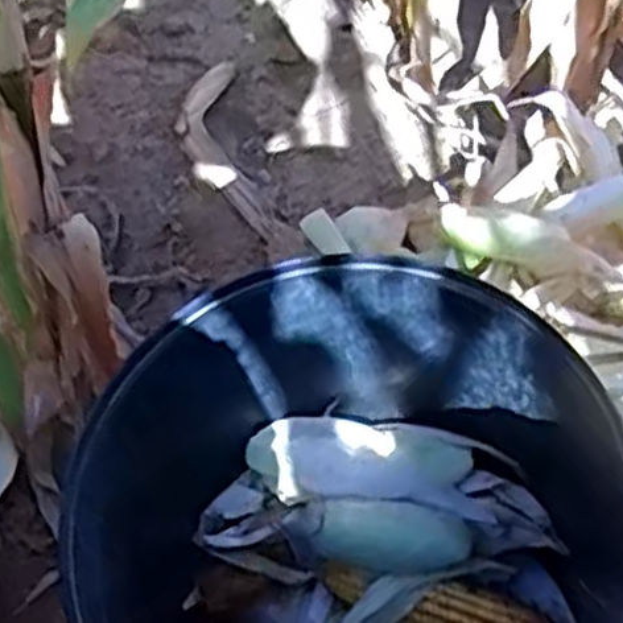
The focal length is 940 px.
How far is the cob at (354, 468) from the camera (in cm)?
71.4
